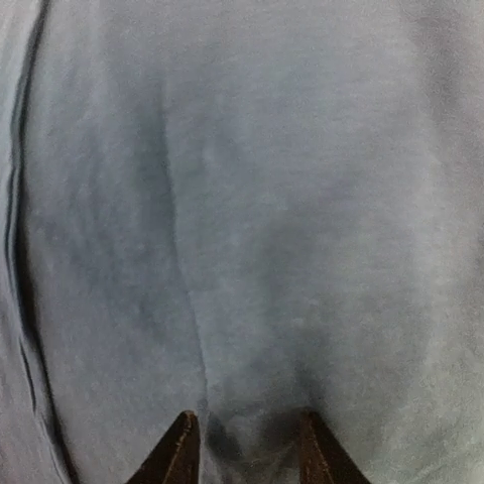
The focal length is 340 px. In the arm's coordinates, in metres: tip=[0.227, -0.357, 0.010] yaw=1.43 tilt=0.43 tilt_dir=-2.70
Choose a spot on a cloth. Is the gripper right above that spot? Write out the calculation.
Cloth: pixel (267, 202)
Where the gripper would land: (248, 428)
Offset right in the image ≈ 0.005 m
Offset up in the image ≈ 0.066 m
Image right, in the arm's axes = (cos(yaw), sin(yaw)) = (cos(1.43), sin(1.43)) = (0.140, 0.990)
Image up, in the arm's axes = (-sin(yaw), cos(yaw)) = (-0.990, 0.140)
Move = offset right × image right + offset up × image up = 0.005 × (0.140, 0.990) + 0.066 × (-0.990, 0.140) = (-0.065, 0.014) m
Target = tip + move = (0.227, -0.357) + (-0.065, 0.014) = (0.162, -0.343) m
Length of the move = √((-0.065)² + 0.014²) = 0.066 m
Lined up (within 0.02 m)? 0.066 ≥ 0.02, so no
